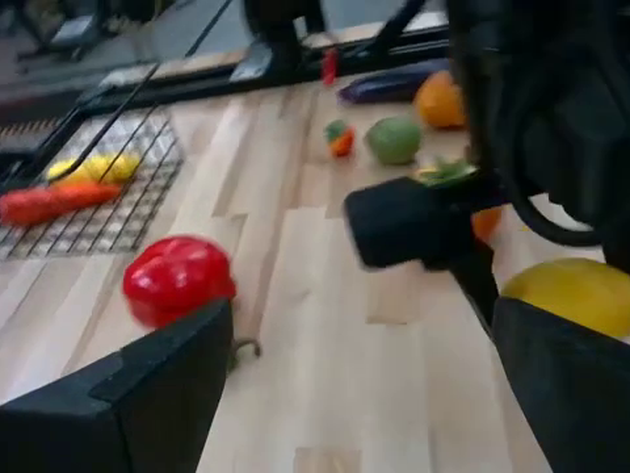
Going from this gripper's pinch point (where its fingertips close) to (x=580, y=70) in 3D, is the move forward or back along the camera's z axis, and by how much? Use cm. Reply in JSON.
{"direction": "forward", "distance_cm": 3.8}

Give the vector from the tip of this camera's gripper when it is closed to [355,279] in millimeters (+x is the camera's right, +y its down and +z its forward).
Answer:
(22, 17, 258)

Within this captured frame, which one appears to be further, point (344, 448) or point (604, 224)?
point (344, 448)

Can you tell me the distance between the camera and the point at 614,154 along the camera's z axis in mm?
129

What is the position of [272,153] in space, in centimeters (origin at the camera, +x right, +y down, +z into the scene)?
(-5.3, -10.4, 53.4)

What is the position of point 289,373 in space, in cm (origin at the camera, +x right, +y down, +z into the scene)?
(-1.9, 10.3, 32.0)

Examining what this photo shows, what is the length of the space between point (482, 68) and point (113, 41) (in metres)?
4.410

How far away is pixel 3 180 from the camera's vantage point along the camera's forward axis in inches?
24.43

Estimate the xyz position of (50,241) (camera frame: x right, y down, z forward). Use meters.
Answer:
(-0.315, 0.005, 0.511)

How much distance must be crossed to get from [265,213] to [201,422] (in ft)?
1.230

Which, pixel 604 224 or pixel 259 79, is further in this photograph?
pixel 259 79

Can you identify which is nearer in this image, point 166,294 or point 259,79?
point 166,294

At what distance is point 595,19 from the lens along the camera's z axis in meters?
0.143

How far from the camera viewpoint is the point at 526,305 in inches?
3.80

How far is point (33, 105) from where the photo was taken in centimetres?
323.1

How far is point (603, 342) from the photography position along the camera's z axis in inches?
2.97

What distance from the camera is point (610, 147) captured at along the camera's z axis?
0.421ft

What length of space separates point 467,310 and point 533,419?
0.245 metres

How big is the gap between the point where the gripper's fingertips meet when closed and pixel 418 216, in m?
0.080

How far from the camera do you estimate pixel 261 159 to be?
1.738ft

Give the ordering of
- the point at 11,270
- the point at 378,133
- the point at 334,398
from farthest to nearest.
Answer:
the point at 11,270 > the point at 378,133 > the point at 334,398

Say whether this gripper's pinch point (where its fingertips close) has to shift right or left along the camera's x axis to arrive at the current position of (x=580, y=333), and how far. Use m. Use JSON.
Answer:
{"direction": "right", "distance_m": 0.039}

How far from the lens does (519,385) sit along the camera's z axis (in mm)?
92

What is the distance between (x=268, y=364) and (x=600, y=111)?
0.894 ft

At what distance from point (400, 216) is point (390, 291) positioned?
0.182m

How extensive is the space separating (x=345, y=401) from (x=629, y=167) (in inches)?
8.99

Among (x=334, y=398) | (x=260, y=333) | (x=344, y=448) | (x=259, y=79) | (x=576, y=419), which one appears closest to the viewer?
(x=576, y=419)
